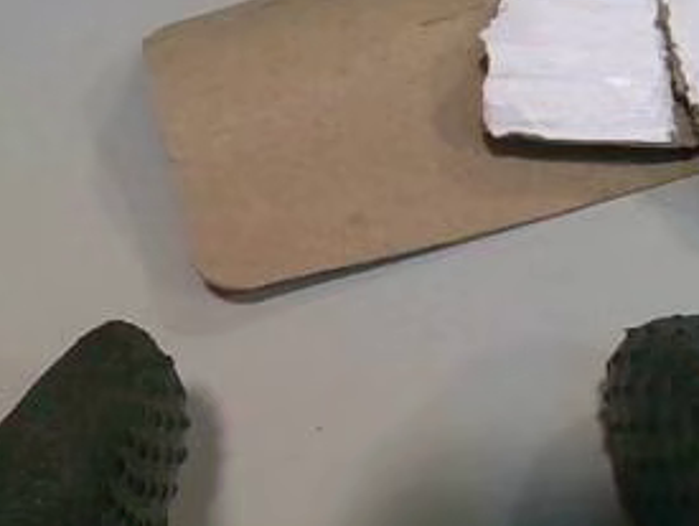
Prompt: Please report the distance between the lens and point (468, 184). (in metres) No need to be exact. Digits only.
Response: 0.13

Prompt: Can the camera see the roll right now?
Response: no

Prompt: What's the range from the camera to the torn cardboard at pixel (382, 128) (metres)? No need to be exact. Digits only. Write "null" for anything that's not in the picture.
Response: 0.13

